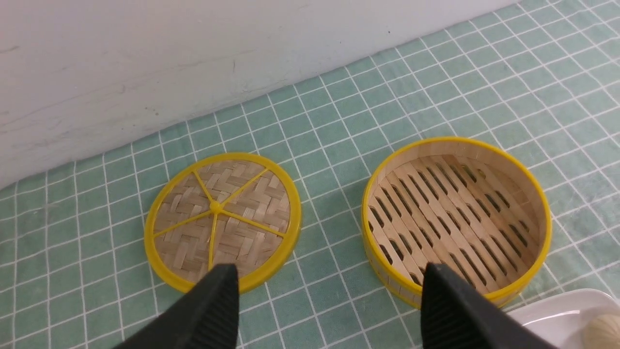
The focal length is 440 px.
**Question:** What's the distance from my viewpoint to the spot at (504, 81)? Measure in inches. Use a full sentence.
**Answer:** The distance between the lens and the spot at (504, 81) is 28.6 inches.

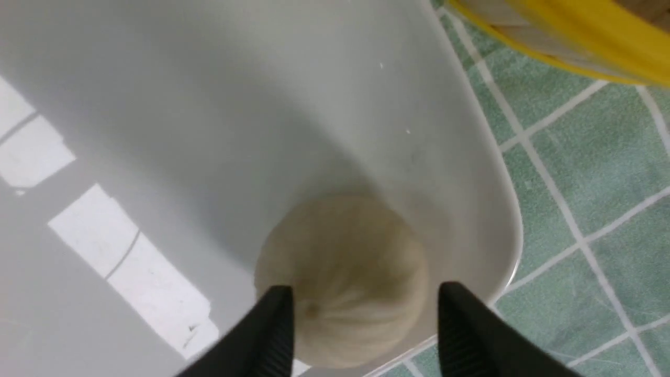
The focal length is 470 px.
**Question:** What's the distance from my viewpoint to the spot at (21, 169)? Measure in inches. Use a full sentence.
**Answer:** The distance between the lens and the spot at (21, 169) is 5.9 inches.

